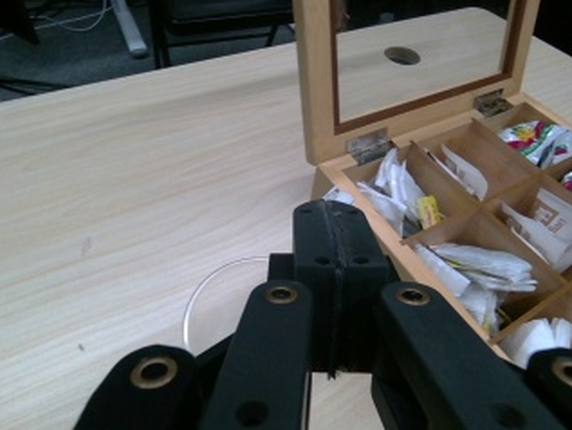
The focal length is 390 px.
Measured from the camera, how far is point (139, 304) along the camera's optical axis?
27.8cm

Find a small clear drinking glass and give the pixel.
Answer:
(208, 288)

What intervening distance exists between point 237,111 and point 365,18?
0.197 m

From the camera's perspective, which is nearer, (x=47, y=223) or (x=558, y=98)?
(x=47, y=223)

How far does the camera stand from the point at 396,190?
0.868 feet

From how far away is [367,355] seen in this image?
0.086 metres

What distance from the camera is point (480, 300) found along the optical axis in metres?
0.230

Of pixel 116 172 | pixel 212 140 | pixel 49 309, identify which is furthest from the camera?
pixel 212 140

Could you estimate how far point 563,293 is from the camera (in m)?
0.227

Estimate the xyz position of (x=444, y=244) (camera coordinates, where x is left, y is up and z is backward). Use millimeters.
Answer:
(-108, -20, -265)

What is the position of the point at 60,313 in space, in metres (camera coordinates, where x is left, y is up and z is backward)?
(0.155, -0.068, -0.270)

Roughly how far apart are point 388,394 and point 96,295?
259mm

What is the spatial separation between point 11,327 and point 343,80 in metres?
0.278

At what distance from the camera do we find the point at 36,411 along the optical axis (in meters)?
0.231

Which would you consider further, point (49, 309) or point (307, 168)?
point (307, 168)

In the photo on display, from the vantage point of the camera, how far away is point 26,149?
1.215ft

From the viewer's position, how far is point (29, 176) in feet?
1.144

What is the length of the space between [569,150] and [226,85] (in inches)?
13.78
